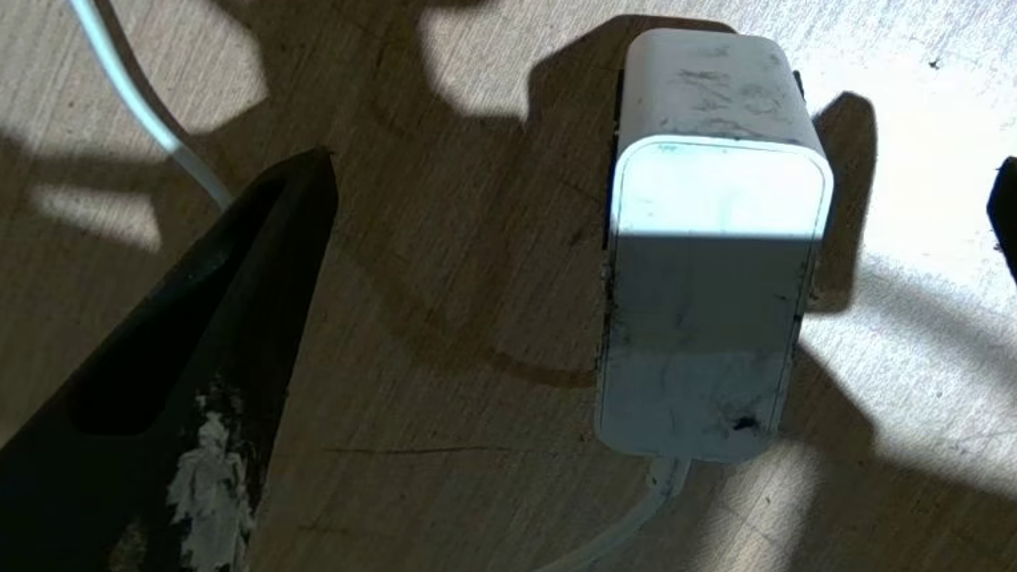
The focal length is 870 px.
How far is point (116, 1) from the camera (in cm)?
16.5
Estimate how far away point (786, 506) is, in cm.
18.6
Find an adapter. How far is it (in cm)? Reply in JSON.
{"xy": [724, 176], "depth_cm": 10.4}
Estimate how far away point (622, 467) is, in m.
0.185
